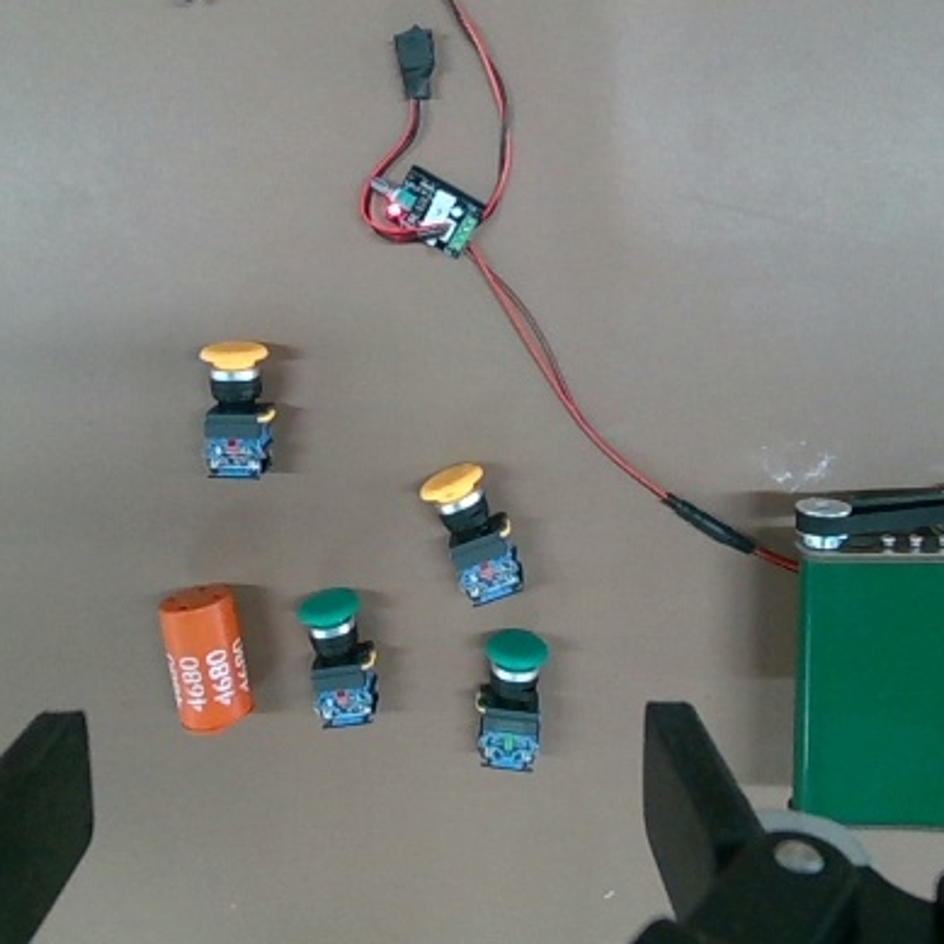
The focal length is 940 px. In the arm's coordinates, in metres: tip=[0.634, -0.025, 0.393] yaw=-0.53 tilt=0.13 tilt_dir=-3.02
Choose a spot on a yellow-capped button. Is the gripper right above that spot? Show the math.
Yellow-capped button: at (450, 484)
Where the gripper would land: (486, 363)
Error right in the image: about -0.020 m
Error up in the image: about -0.066 m
Image right, in the arm's axes = (cos(yaw), sin(yaw)) = (cos(-0.53), sin(-0.53)) = (0.863, -0.506)
Image up, in the arm's axes = (-sin(yaw), cos(yaw)) = (0.506, 0.863)
Move = error right * image right + error up * image up = -0.020 * (0.863, -0.506) + (-0.066) * (0.506, 0.863) = (-0.051, -0.047) m
Target = tip + move = (0.634, -0.025) + (-0.051, -0.047) = (0.583, -0.072) m
Distance to move = sqrt((-0.051)^2 + (-0.047)^2) = 0.069 m
Lined up (within 0.02 m)? 0.069 >= 0.02, so no
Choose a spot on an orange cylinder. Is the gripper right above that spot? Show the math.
Orange cylinder: at (200, 629)
Where the gripper would land: (486, 363)
Error right in the image: about -0.170 m
Error up in the image: about -0.154 m
Image right, in the arm's axes = (cos(yaw), sin(yaw)) = (cos(-0.53), sin(-0.53)) = (0.863, -0.506)
Image up, in the arm's axes = (-sin(yaw), cos(yaw)) = (0.506, 0.863)
Move = error right * image right + error up * image up = -0.170 * (0.863, -0.506) + (-0.154) * (0.506, 0.863) = (-0.225, -0.047) m
Target = tip + move = (0.634, -0.025) + (-0.225, -0.047) = (0.409, -0.072) m
Distance to move = sqrt((-0.225)^2 + (-0.047)^2) = 0.230 m
Lined up (within 0.02 m)? 0.230 >= 0.02, so no
